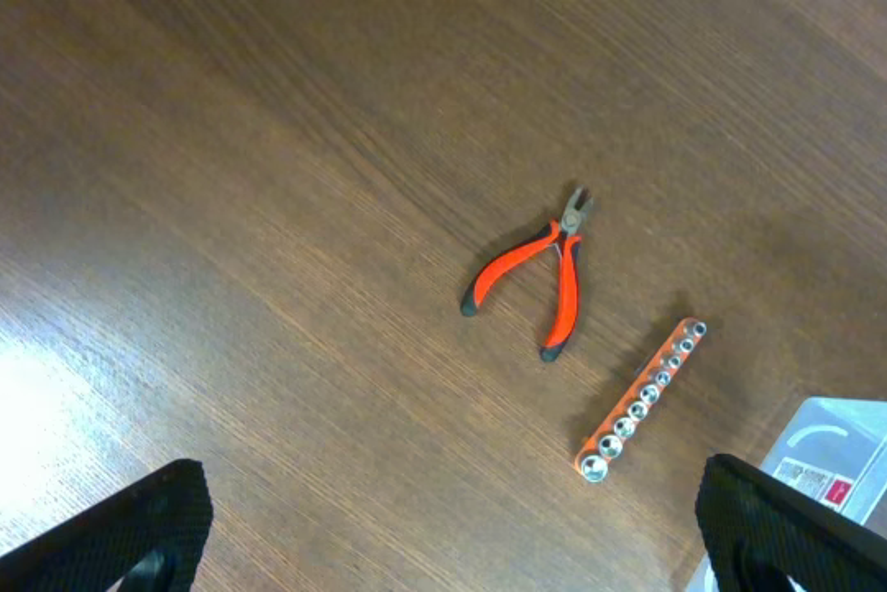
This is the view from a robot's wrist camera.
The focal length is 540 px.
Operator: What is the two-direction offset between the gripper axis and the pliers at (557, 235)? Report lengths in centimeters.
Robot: The sideways and vertical offset from the gripper's axis to the pliers at (557, 235) is 6.3 cm to the right and 4.3 cm down.
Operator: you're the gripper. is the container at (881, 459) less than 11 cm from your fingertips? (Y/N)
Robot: N
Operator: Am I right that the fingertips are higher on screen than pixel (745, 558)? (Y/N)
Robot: Y.
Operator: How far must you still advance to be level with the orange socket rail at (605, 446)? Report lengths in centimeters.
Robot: Around 18.4 cm forward.
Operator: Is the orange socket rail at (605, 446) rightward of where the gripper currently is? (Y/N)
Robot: Y
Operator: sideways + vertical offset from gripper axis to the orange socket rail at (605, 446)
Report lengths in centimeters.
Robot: It's 9.0 cm to the right and 15.4 cm down.
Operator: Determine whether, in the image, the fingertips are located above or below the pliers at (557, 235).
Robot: The fingertips appear below the pliers at (557, 235) in the image.
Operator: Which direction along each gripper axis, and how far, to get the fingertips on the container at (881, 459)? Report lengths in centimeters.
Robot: Measured from the fingertips in the end effector's frame, the container at (881, 459) lies 20.2 cm to the right, 10.8 cm down and 12.3 cm forward.
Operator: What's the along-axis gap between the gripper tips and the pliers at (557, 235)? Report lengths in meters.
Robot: Approx. 0.254 m.
